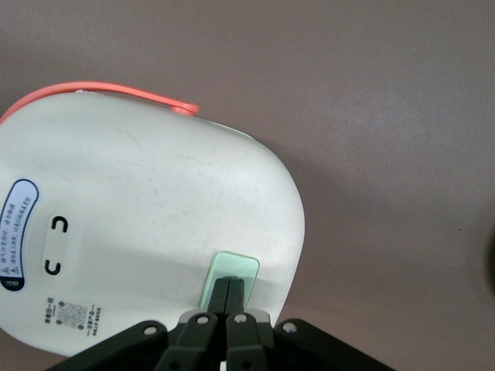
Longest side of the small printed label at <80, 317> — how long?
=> 1.2 inches
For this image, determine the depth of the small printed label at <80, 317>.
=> 6.4 inches
